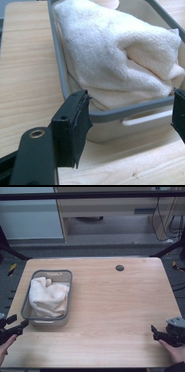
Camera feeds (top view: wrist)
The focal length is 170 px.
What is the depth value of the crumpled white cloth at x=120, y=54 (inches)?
6.6 in
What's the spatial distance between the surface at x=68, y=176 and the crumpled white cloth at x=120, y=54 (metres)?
0.157 m
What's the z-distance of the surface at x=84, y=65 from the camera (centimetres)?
19.9 cm
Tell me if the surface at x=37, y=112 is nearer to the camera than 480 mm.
Yes
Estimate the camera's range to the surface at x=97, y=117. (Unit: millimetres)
156 mm
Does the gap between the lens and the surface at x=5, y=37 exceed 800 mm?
No
